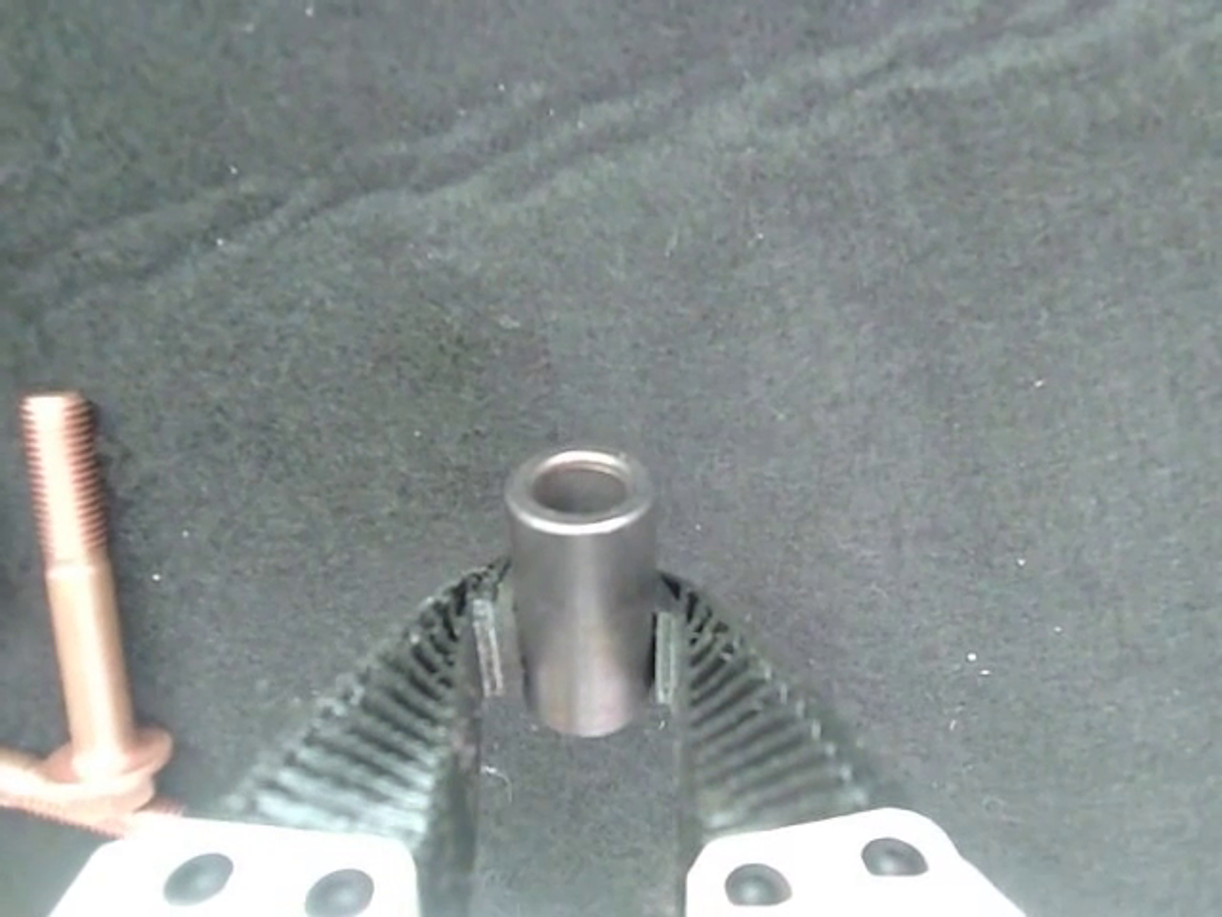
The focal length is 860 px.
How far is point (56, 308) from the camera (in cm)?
14.6
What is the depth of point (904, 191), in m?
0.13
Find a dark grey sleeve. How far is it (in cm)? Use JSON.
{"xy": [577, 554], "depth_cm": 10.4}
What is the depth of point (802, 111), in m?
0.13
